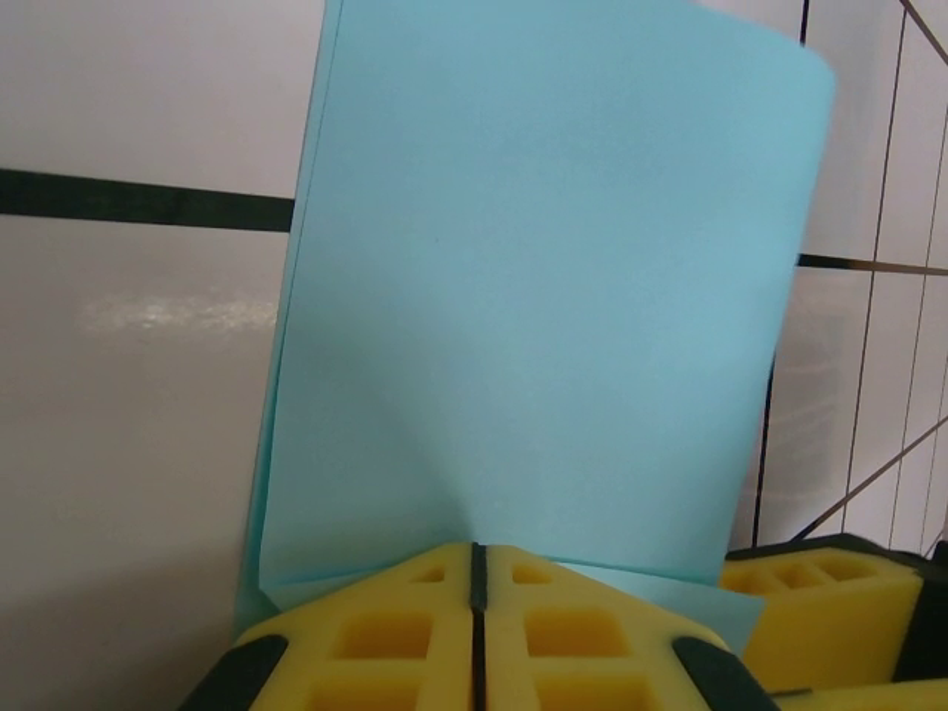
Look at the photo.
<question>need the TCP aimed at the paper @ x=548, y=296, camera frame up or down?</question>
<answer>Up.</answer>
<question>Give me the side offset to the paper @ x=548, y=296, measured from the fingertips. Give it in cm. A rough figure will do. Don't use digits.</question>
<answer>Right by one centimetre.</answer>
<question>What's the z-distance of the paper @ x=548, y=296 from the camera, in cm? A rough figure will do. Don't use digits.</question>
<answer>Ten centimetres.</answer>
